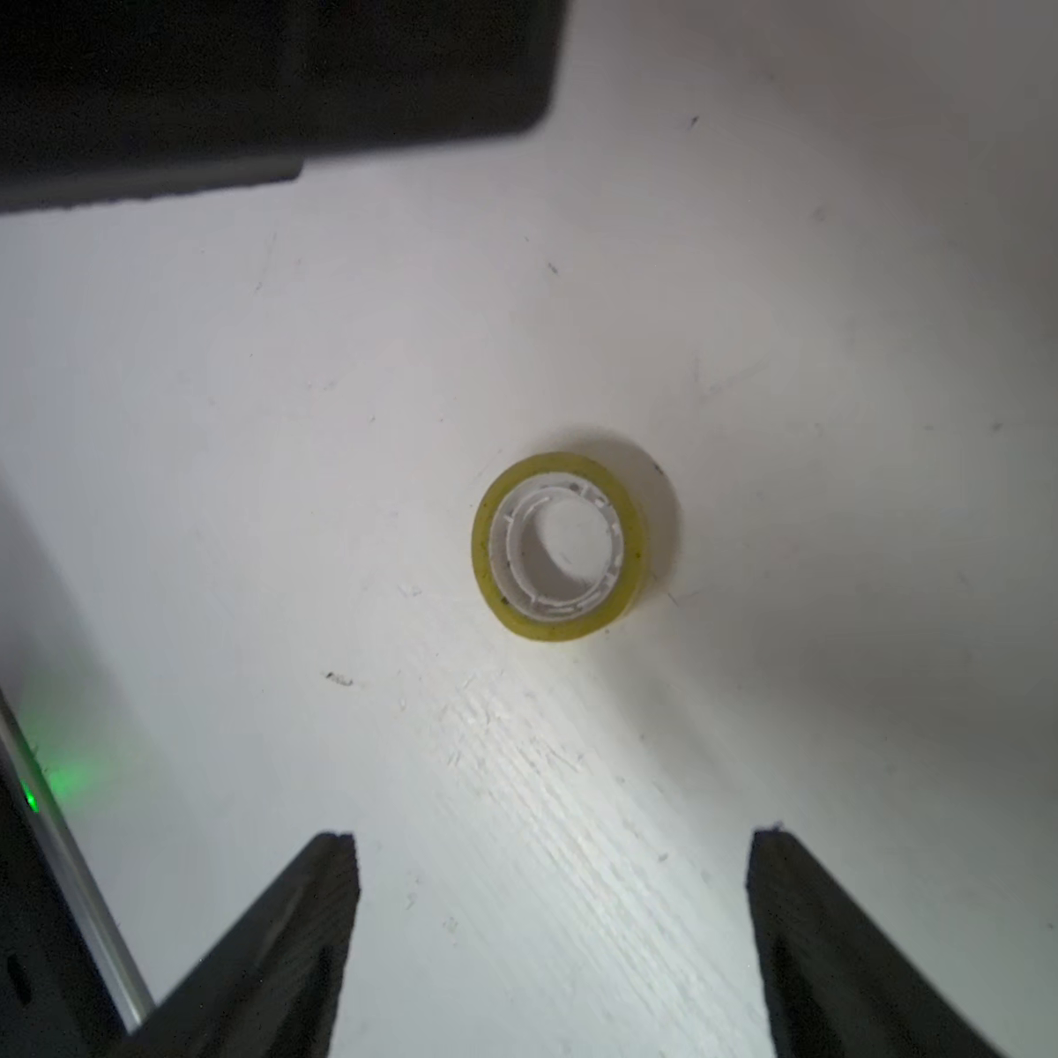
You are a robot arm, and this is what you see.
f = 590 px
What's the depth of the tape at pixel [559, 541] in this frame, in centimeters? No need to be exact. Its depth is about 16 cm.
Looking at the tape at pixel [559, 541], how wide is it, in centimeters? No need to be exact. Around 4 cm across.
